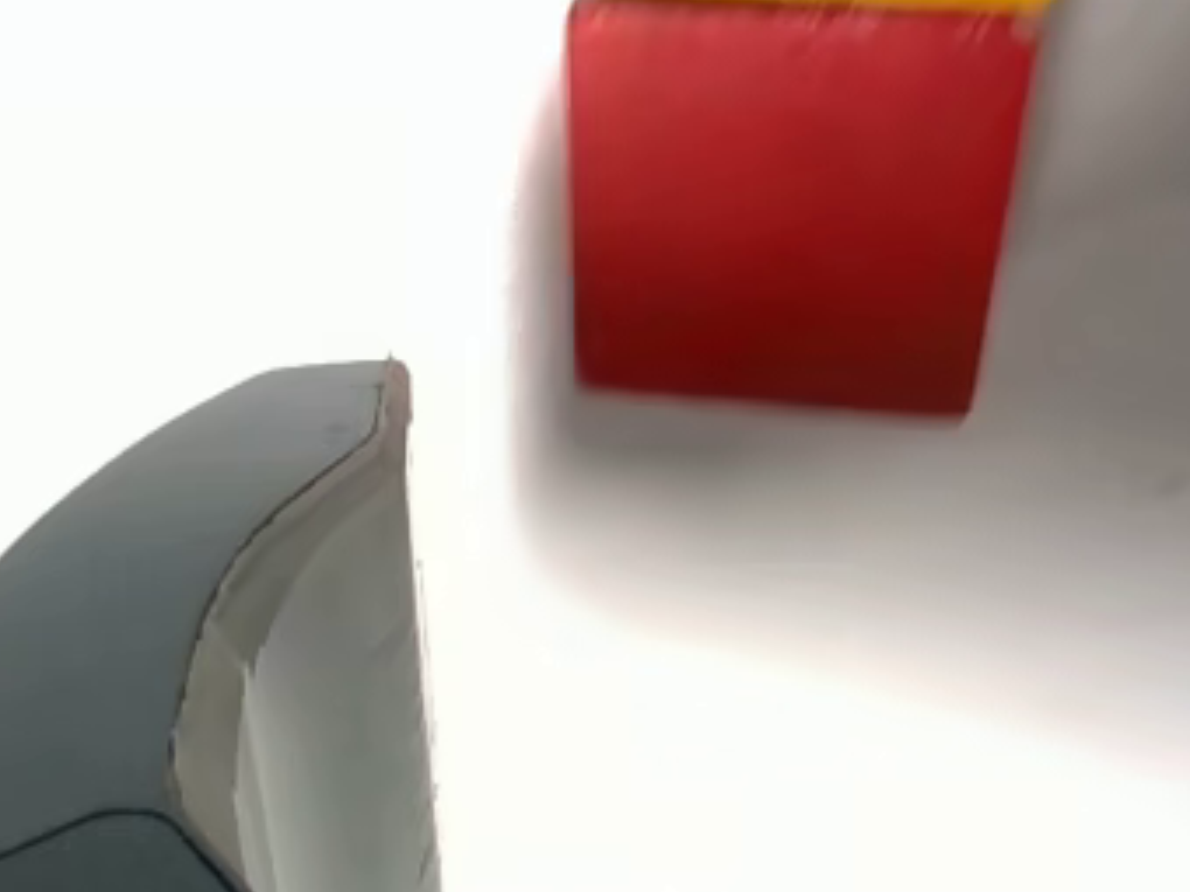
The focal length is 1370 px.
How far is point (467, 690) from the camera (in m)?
0.229
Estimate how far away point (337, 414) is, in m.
0.108
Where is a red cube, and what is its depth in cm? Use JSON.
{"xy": [792, 169], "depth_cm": 12.3}
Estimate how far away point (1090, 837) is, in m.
0.204
